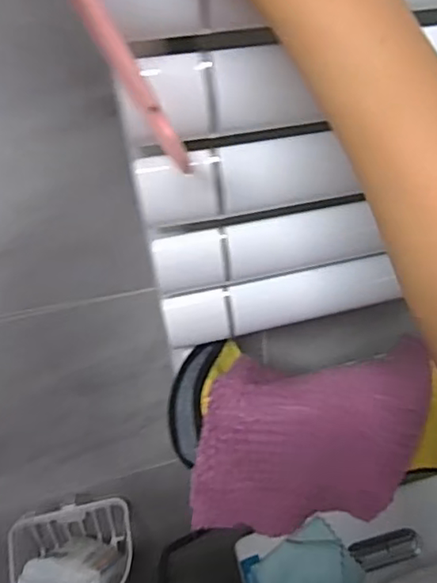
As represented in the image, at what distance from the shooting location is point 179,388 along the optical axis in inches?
18.44

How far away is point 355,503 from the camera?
0.48 meters

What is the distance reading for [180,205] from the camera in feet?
1.23

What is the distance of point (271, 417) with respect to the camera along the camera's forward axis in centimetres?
44.1

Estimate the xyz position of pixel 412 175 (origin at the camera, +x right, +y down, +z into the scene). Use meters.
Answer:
(0.072, -0.043, 0.213)

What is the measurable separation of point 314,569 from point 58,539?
326 mm

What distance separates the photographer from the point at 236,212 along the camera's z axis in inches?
15.25

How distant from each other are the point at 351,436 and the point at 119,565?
423 millimetres

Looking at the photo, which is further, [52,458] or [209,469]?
[52,458]

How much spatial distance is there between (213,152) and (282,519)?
297 millimetres

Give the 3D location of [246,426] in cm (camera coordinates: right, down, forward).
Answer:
(2.3, 9.9, 44.0)

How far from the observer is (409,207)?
0.721ft

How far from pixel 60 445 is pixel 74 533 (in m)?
0.18

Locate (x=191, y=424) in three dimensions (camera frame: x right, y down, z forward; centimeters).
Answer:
(-1.7, 10.1, 46.4)

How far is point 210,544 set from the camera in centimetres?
130.1

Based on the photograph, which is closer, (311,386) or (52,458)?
(311,386)

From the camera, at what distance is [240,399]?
444 mm

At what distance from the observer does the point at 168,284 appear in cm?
42.5

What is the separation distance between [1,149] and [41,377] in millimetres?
258

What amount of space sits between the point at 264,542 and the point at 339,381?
44.5 cm

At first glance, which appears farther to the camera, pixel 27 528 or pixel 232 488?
pixel 27 528
